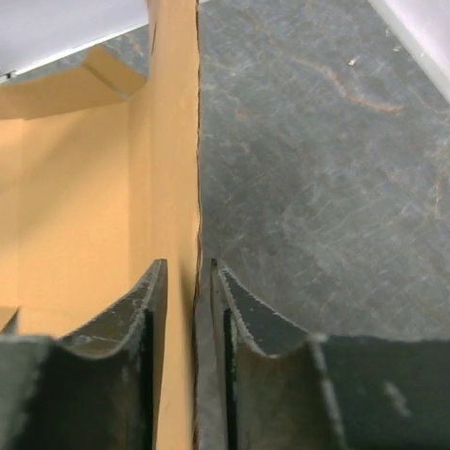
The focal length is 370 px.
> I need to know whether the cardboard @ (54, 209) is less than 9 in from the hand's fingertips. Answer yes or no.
No.
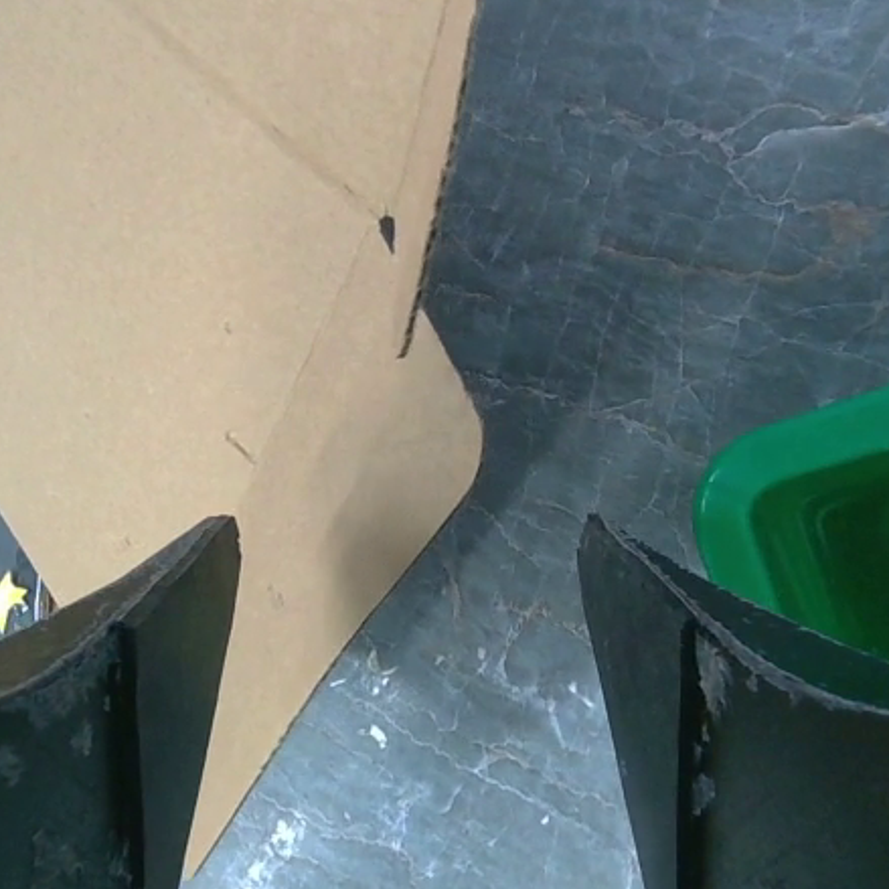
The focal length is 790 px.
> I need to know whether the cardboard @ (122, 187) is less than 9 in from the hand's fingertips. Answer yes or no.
Yes.
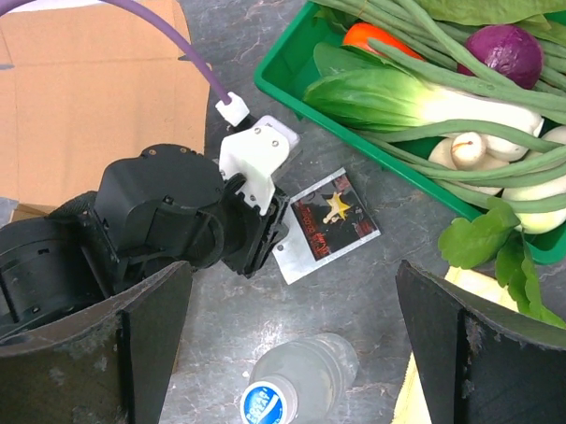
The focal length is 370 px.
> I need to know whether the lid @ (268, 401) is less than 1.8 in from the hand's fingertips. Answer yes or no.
No.
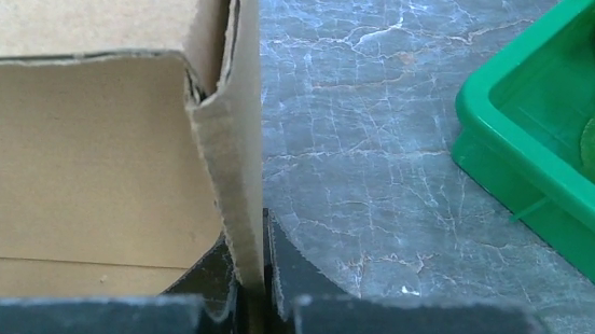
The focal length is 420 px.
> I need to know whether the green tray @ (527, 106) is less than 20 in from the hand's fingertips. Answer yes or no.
Yes.
